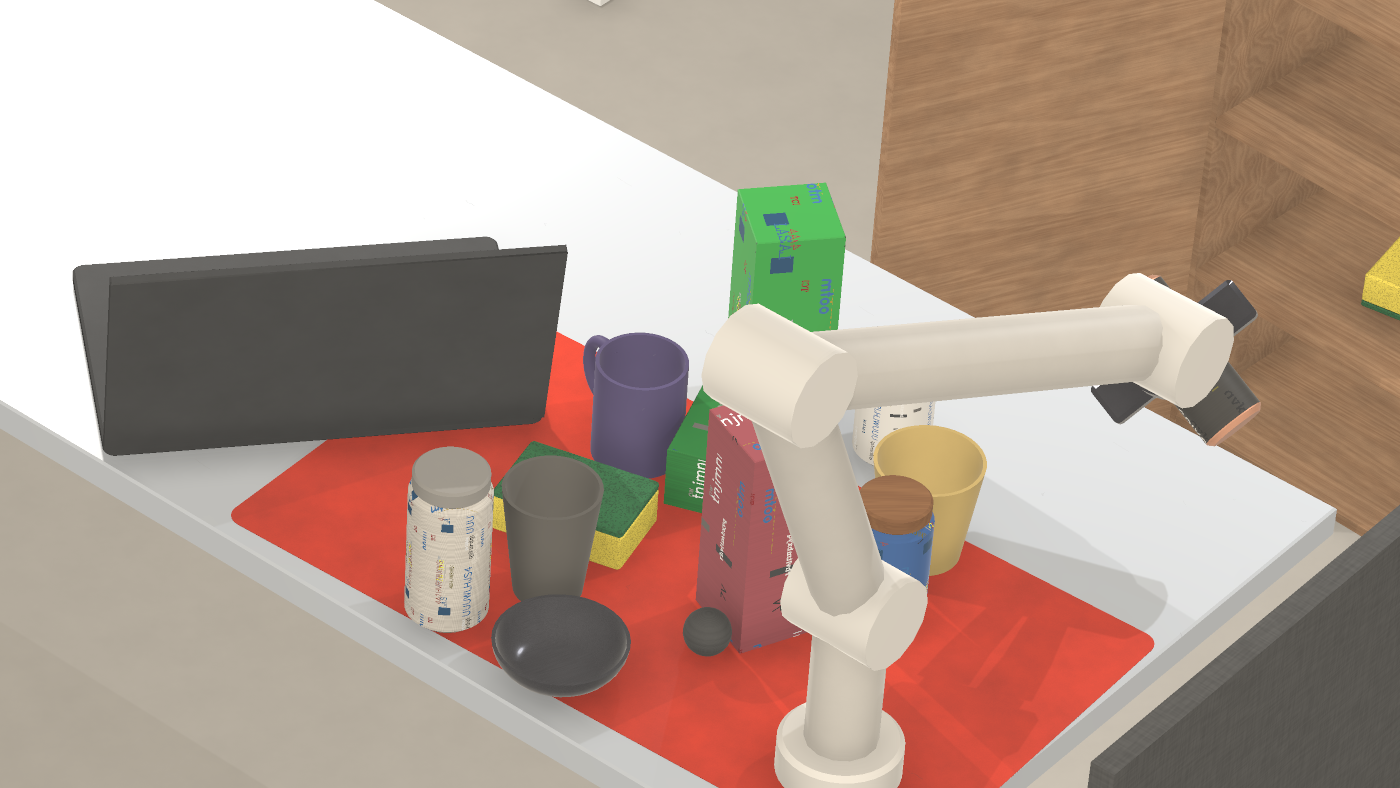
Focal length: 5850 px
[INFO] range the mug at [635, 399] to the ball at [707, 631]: 0.23 meters.
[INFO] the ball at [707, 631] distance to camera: 4.44 meters.
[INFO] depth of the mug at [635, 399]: 4.58 meters.
